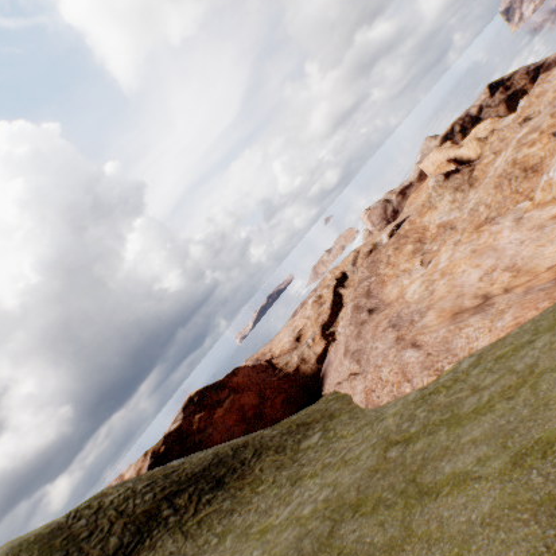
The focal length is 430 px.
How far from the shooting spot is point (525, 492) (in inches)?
295

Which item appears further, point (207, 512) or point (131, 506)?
point (131, 506)

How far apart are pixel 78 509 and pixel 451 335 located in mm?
22761

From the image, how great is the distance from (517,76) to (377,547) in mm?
91675

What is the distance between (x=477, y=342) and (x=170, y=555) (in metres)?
16.0

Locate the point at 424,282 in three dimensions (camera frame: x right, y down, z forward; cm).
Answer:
(981, 28, 2885)

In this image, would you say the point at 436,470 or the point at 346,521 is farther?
the point at 346,521

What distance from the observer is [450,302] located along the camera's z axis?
76.7 ft

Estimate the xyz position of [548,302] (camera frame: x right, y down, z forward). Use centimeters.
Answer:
(958, 86, 1532)

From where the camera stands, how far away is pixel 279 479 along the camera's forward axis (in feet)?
68.5

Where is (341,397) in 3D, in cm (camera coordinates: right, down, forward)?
(420, 792, 2862)

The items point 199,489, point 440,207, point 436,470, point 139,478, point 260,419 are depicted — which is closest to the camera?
point 436,470

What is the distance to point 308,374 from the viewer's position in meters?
46.7

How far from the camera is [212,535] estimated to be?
19.2 m

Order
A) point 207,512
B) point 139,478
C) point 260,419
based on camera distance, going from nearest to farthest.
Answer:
1. point 207,512
2. point 139,478
3. point 260,419

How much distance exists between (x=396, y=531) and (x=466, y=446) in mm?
2816

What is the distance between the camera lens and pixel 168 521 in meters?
21.2

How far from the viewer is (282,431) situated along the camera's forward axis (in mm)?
26996

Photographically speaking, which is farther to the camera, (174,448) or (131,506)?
(174,448)

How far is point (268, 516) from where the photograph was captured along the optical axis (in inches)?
682

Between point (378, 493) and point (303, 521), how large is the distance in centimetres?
311

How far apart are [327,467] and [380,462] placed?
4519 mm

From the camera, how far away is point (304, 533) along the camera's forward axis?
12.9m
